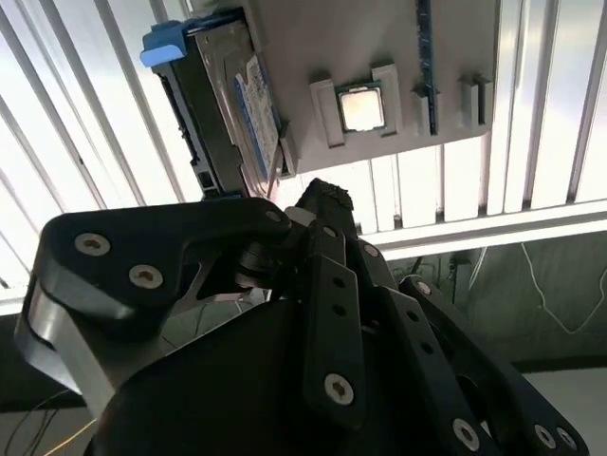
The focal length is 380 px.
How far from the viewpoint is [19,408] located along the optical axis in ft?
6.698

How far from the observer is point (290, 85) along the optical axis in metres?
0.292

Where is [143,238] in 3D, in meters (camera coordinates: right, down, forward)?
(-0.034, 0.003, 0.080)

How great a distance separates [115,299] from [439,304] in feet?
0.290

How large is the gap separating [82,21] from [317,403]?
0.333 m

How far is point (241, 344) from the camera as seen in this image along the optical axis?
7.2cm

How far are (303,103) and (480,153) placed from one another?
0.532 feet

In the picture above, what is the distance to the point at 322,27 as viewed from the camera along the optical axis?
0.271 metres

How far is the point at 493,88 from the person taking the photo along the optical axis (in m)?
0.298

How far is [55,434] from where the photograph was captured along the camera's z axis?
1.918 m

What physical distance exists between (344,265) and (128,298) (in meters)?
0.062

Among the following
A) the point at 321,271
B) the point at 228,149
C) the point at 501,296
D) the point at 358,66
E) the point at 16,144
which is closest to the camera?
the point at 321,271

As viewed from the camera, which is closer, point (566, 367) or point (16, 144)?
point (16, 144)

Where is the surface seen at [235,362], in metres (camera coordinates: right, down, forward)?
(-0.012, 0.025, 0.068)

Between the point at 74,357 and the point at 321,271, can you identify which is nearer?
the point at 74,357

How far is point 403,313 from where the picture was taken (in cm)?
9.4

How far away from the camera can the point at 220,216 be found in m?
0.100
